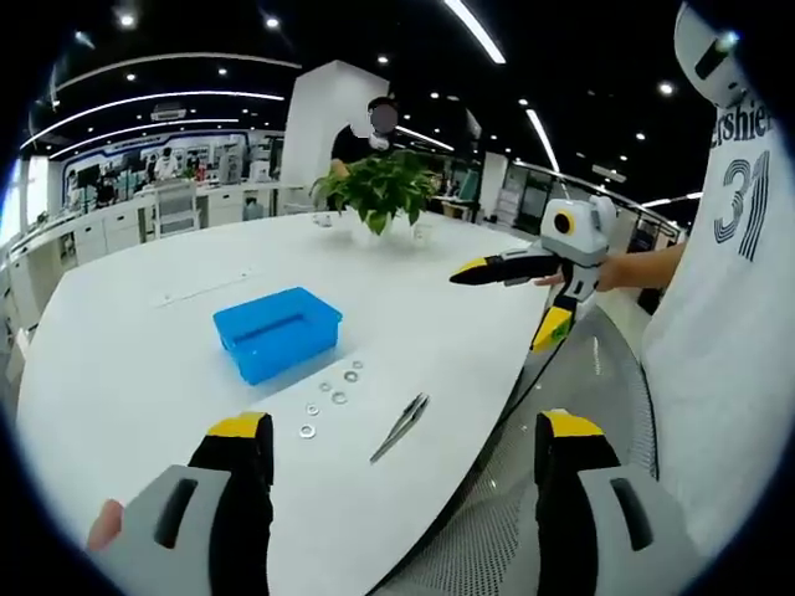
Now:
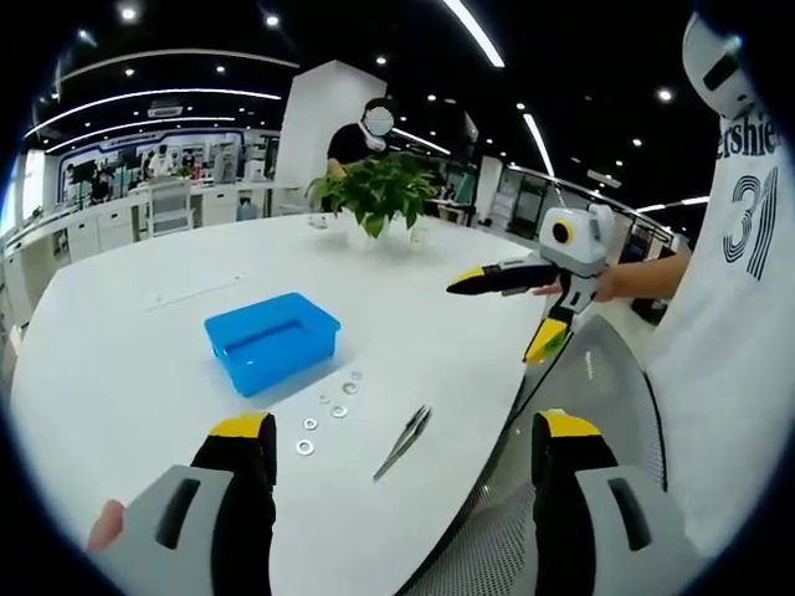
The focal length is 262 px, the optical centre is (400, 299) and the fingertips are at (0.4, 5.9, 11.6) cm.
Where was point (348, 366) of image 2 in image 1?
[350, 357]
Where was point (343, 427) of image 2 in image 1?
[344, 413]
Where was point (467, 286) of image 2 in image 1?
[470, 276]
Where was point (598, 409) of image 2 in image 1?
[591, 396]
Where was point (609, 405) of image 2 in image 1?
[603, 392]
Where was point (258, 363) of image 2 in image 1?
[264, 353]
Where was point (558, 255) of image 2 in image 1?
[559, 245]
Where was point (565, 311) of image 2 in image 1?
[569, 299]
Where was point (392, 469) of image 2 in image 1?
[388, 453]
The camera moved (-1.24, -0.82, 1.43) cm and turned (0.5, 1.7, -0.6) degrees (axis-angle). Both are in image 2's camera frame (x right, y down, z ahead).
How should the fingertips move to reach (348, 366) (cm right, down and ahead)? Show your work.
Match in image 1: (350, 357)
Lens distortion: small
Without the rotation = (350, 357) rotated by (-0.5, -1.7, 0.6) degrees = (341, 359)
Parallax in x = 341 - 348 = -7 px, too small to triangulate
Estimated depth ~ 35.9 cm
Right of the camera ~ -7.5 cm
Down from the camera ~ 9.6 cm
Offset = (right, down, depth) - fingertips = (-7.5, 9.6, 35.9) - (0.4, 5.9, 11.6) = (-7.9, 3.7, 24.3) cm
Between the fingers? no
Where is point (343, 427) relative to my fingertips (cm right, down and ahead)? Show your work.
Match in image 1: (344, 413)
Lens distortion: too large to triangulate
Estimated depth ~ 26.4 cm
Right of the camera ~ -6.5 cm
Down from the camera ~ 14.4 cm
Offset = (right, down, depth) - fingertips = (-6.5, 14.4, 26.4) - (0.4, 5.9, 11.6) = (-6.9, 8.5, 14.8) cm
Between the fingers? no
